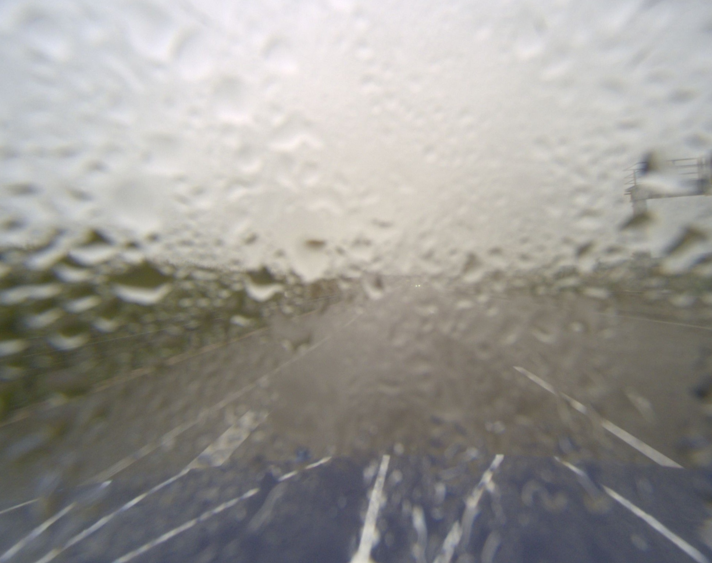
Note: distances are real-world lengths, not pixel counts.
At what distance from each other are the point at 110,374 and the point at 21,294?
6.07m

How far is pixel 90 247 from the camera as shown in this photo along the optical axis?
1583 centimetres

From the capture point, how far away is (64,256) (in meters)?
15.1

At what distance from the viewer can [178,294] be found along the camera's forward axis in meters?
17.6

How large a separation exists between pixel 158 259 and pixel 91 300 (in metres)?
5.81

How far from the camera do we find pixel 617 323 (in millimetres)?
4747

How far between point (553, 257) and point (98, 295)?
1527 centimetres

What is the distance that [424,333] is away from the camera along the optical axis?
35.6 feet

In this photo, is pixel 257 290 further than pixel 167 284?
Yes

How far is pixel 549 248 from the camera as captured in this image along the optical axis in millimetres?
2852

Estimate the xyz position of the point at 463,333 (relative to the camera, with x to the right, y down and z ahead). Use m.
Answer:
(3.48, 1.65, 10.35)

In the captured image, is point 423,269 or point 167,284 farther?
point 167,284

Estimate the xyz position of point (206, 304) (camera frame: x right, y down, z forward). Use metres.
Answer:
(-7.36, 1.19, 17.63)

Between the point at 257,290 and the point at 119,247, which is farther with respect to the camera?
the point at 257,290

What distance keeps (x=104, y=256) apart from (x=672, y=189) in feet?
83.3

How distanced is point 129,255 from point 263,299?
7397mm

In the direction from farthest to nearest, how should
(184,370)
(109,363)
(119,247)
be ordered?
(119,247), (184,370), (109,363)

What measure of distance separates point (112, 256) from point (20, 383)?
44.7 ft

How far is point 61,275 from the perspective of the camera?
43.6 ft

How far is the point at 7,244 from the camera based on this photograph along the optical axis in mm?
13162

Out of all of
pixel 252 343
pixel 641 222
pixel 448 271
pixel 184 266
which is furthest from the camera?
pixel 184 266

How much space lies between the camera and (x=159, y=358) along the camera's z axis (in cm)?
901

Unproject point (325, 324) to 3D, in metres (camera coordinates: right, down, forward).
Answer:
(-1.21, 1.86, 14.64)
